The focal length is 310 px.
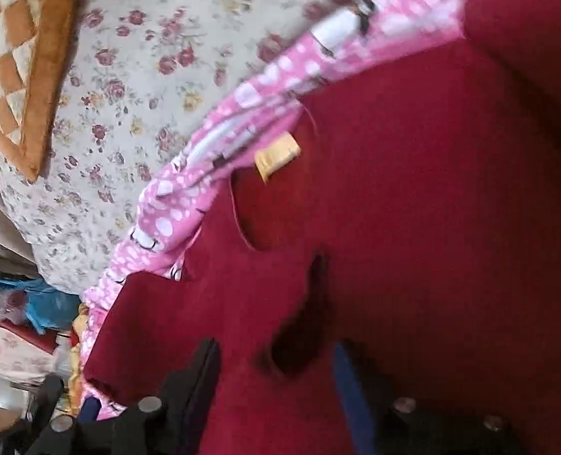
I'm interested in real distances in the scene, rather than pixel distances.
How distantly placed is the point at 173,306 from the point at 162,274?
167mm

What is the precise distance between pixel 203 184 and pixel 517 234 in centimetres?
26.9

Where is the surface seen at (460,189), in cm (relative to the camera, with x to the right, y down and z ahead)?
(7.0, -1.7, 10.5)

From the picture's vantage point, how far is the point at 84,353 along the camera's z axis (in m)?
0.554

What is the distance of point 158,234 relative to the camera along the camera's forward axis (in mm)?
344

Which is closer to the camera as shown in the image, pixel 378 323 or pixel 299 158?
pixel 378 323

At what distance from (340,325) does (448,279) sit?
5.3 cm

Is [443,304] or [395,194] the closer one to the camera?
[443,304]

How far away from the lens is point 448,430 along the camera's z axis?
0.193 feet

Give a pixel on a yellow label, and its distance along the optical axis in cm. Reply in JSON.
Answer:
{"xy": [278, 156], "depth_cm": 22.7}

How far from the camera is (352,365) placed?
9.3 cm

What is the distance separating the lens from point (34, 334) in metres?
0.841

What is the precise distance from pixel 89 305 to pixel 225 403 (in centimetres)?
64.7

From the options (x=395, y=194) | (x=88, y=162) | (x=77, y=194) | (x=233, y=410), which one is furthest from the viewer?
(x=77, y=194)

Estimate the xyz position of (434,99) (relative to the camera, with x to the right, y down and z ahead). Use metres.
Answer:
(0.074, -0.064, 0.127)

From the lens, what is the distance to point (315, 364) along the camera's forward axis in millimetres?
130

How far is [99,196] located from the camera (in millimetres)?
434

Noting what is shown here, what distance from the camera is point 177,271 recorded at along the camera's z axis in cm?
37.1

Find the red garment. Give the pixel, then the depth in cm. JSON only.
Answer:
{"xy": [463, 226], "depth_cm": 9.9}
